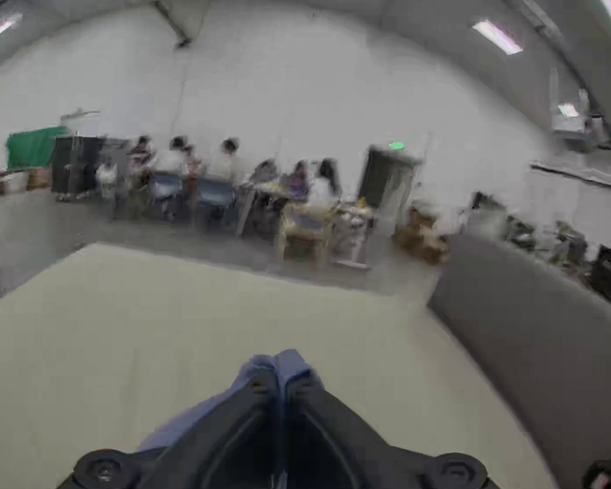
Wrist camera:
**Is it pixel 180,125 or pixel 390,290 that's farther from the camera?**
Pixel 180,125.

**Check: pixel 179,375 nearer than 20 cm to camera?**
No.

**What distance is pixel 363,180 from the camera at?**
680 cm.

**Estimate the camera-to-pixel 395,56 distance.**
514 cm.

